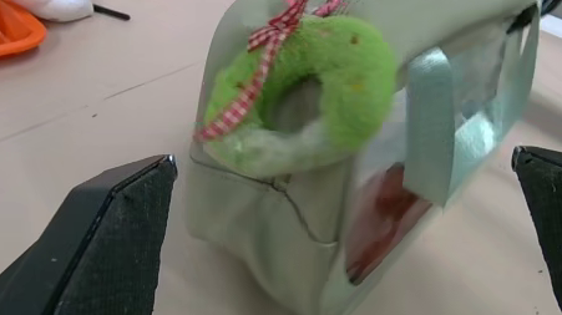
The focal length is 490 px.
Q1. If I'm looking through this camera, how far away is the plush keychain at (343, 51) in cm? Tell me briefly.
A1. 16.9 centimeters.

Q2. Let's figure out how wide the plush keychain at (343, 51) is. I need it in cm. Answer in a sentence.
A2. It's about 7.2 centimeters across.

